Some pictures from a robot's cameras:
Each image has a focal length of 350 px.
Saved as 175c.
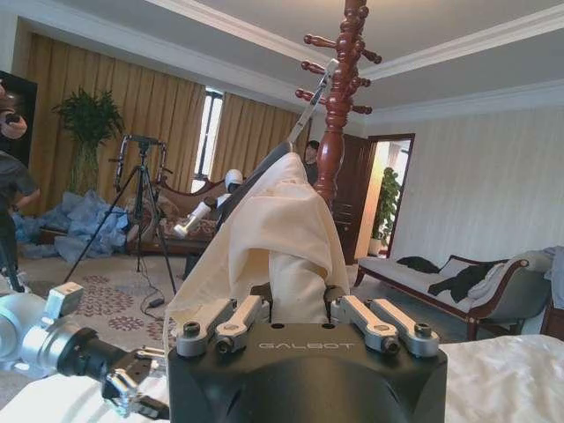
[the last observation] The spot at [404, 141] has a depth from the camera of 5.0 m.
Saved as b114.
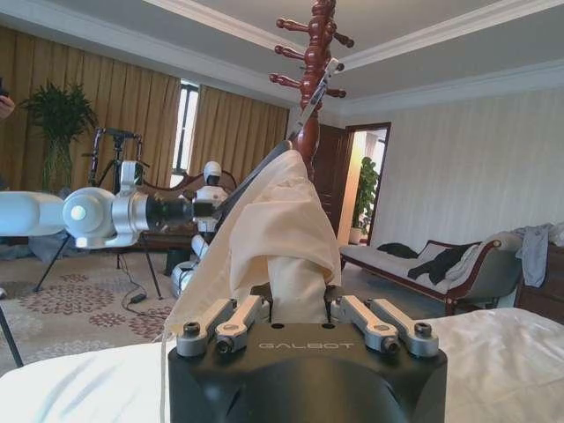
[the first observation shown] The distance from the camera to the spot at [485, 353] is 1.2 m.
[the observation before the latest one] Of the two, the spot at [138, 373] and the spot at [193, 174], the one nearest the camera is the spot at [138, 373].
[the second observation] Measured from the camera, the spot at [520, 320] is 1.4 m away.
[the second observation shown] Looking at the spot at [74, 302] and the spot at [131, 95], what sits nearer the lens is the spot at [74, 302].
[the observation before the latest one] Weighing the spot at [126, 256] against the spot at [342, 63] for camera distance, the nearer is the spot at [342, 63].
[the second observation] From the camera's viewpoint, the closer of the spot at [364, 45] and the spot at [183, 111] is the spot at [364, 45].
